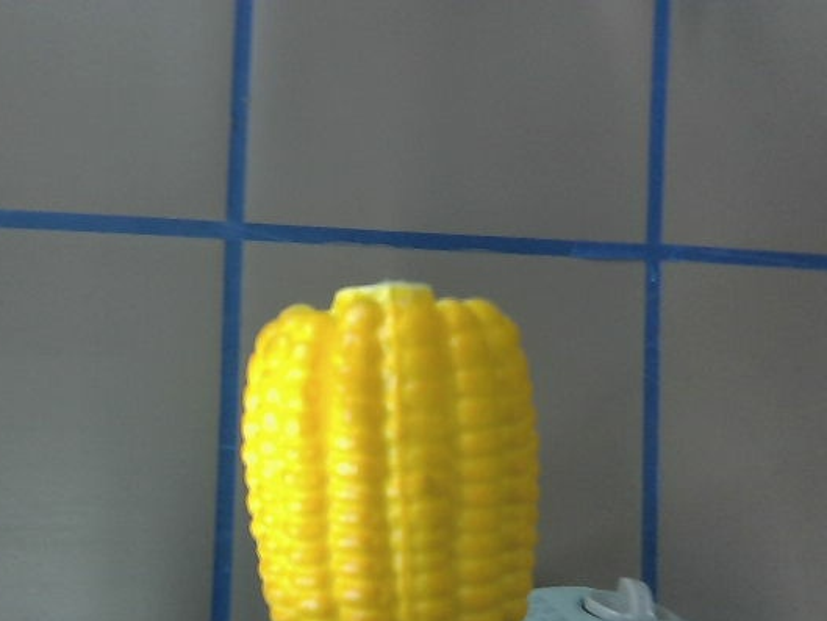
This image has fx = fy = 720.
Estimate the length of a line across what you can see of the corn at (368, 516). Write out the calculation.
Physical span ≈ 4.7 cm
Edge pixels: (250, 516), (535, 516)
Apparent span = 535 - 250 = 285 px
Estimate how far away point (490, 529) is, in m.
0.110
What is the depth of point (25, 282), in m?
0.374
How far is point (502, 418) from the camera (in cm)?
11.1
